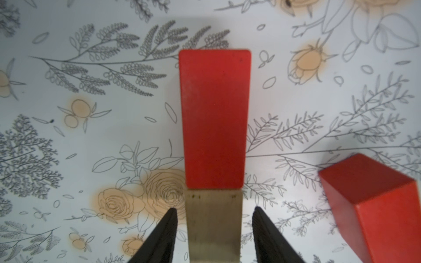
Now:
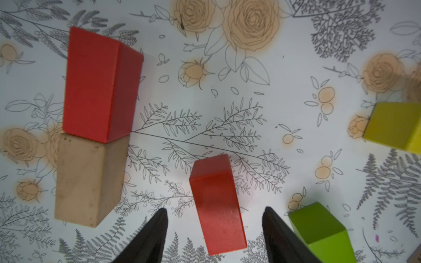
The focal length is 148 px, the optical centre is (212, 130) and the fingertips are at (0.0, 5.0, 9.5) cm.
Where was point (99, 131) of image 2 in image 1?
[234, 176]
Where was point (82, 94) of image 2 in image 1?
[207, 136]
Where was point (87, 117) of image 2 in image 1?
[216, 162]
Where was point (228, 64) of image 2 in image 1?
[357, 36]
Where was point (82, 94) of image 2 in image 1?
[206, 135]
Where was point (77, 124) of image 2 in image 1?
[205, 175]
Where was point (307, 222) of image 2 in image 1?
out of view
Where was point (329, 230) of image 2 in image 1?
out of view
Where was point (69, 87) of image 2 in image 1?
[187, 132]
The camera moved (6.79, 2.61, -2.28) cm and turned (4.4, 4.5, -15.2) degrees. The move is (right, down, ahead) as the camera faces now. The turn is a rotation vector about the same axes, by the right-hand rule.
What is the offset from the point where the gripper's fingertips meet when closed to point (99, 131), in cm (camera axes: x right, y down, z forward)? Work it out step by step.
In image 1: (234, 176)
Lens distortion: small
Corrected for the turn = (234, 176) rotated by (-4.4, -4.5, 15.2) degrees = (208, 191)
Parallax in x = 208 - 99 = 109 px
Pixels from centre = 208 - 212 = -4 px
Depth = (focal length * move right - pixels from centre * move ahead) / parallax = (148 * 6.79 - (-4) * (-2.28)) / 109 = (1004.92 - 9.12) / 109 = 995.8 / 109 = 9.1 cm
Right of the camera = (x - centre x) * depth / focal length = (99 - 212) * 9.1 / 148 = -6.9 cm
Down from the camera = (y - centre y) * depth / focal length = (131 - 130) * 9.1 / 148 = 0.1 cm
Offset = (right, down, depth) - fingertips = (-6.9, 0.1, 9.1) - (0.0, 5.0, 9.5) = (-6.9, -4.9, -0.4) cm
Between the fingers? no
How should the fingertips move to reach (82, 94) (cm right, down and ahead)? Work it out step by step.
In image 1: (207, 136)
Lens distortion: small
Corrected for the turn = (207, 136) rotated by (-4.4, -4.5, 15.2) degrees = (192, 144)
Parallax in x = 192 - 82 = 110 px
Pixels from centre = 192 - 212 = -20 px
Depth = (focal length * move right - pixels from centre * move ahead) / parallax = (148 * 6.79 - (-20) * (-2.28)) / 110 = (1004.92 - 45.6) / 110 = 959.32 / 110 = 8.7 cm
Right of the camera = (x - centre x) * depth / focal length = (82 - 212) * 8.7 / 148 = -7.6 cm
Down from the camera = (y - centre y) * depth / focal length = (94 - 130) * 8.7 / 148 = -2.1 cm
Offset = (right, down, depth) - fingertips = (-7.6, -2.1, 8.7) - (0.0, 5.0, 9.5) = (-7.6, -7.1, -0.8) cm
Between the fingers? no
